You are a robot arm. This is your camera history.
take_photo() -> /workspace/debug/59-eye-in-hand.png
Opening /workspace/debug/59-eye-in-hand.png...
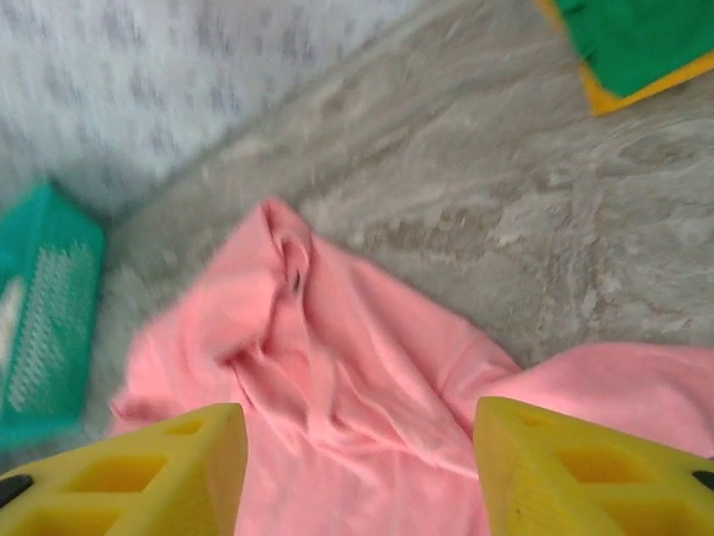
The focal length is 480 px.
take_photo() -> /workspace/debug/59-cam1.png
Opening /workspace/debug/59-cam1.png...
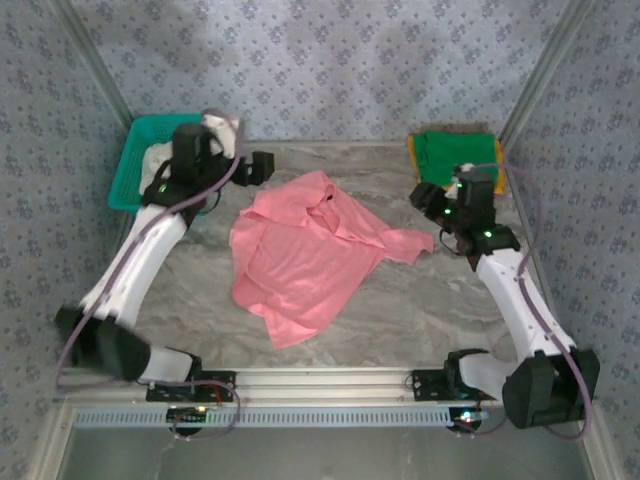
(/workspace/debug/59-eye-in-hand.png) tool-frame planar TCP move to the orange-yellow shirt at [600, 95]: 160 millimeters to the right, 25 millimeters up
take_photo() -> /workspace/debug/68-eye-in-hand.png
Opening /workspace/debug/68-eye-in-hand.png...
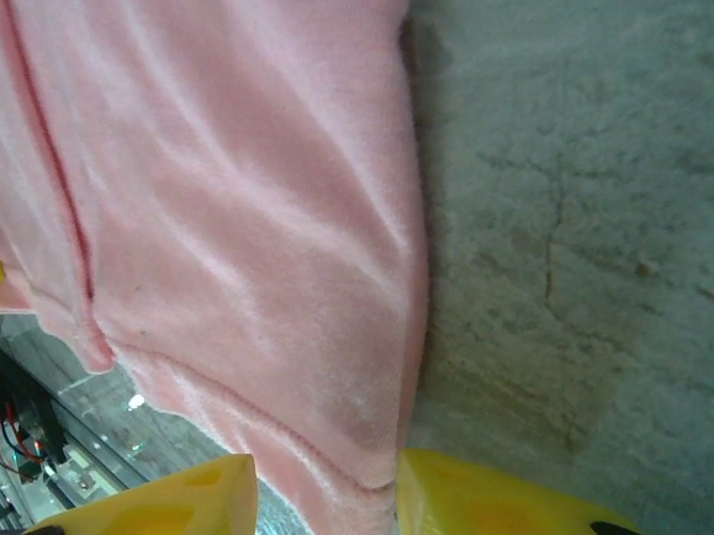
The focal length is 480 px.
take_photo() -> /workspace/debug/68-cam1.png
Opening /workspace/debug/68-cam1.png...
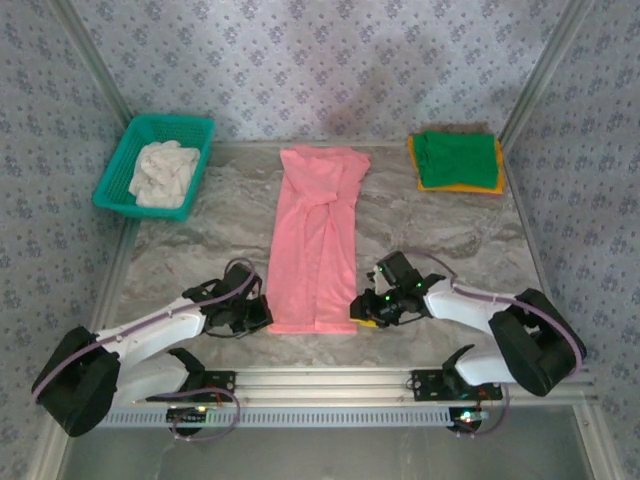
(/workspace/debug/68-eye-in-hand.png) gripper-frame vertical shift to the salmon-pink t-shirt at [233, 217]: 43 millimeters up
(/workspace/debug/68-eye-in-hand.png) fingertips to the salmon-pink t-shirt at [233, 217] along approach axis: 29 millimeters
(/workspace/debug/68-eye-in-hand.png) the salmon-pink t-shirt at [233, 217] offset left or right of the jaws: 19 millimeters to the left
